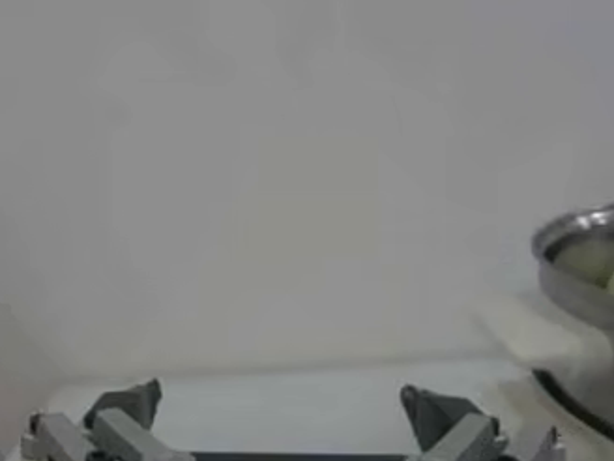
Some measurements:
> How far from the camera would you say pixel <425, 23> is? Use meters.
The depth is 0.650 m.
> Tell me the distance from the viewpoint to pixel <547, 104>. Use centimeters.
Looks like 66.5 cm.
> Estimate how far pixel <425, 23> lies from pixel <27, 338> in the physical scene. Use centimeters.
Around 59.5 cm.
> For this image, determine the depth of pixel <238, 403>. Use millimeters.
About 667 mm.
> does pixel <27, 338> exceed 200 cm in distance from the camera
No
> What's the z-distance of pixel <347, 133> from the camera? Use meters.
Pixel <347, 133> sits about 0.678 m away.
